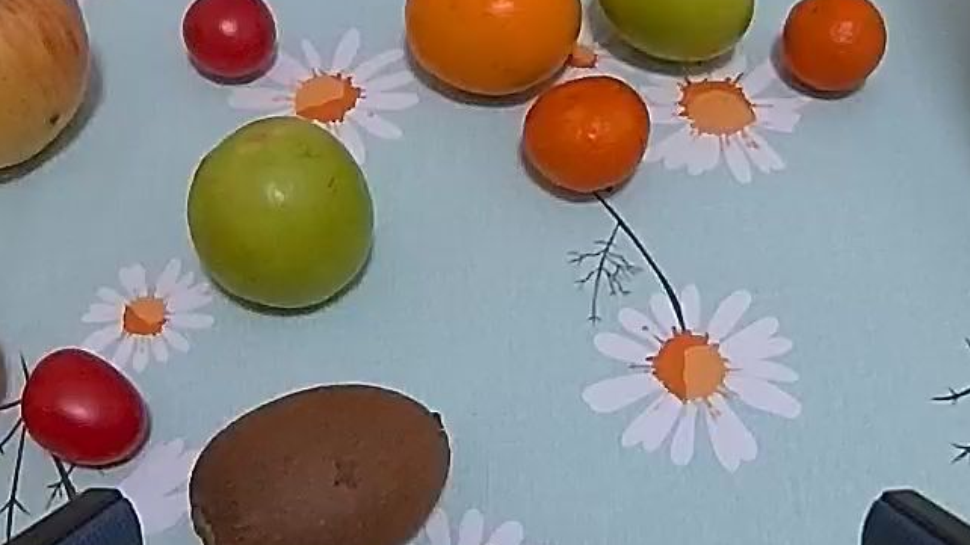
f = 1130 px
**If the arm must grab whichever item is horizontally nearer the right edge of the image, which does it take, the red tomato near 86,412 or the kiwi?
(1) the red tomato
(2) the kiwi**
(2) the kiwi

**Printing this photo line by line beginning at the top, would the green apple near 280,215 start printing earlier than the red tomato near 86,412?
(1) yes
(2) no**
(1) yes

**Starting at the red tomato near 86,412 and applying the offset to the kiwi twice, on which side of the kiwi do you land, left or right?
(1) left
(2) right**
(2) right

